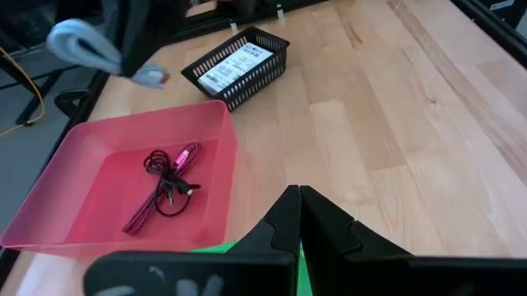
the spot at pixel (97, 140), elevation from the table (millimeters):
34
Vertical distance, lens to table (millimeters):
286
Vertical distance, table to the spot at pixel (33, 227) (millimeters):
46
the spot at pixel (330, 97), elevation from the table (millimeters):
0
